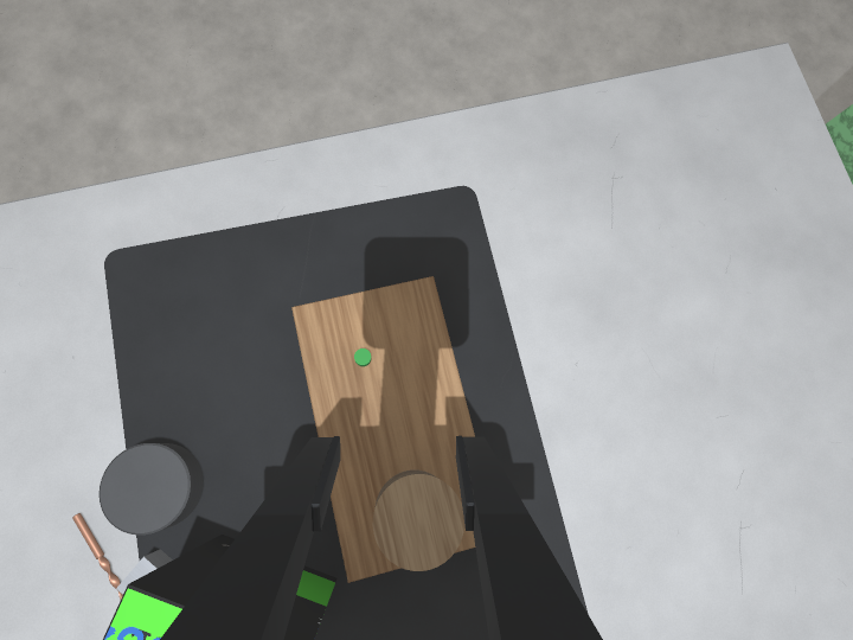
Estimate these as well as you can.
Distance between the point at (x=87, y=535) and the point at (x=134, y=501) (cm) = 4
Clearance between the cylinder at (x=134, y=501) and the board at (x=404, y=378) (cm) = 6
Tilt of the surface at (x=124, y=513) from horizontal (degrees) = 0
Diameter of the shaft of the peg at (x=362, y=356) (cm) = 1
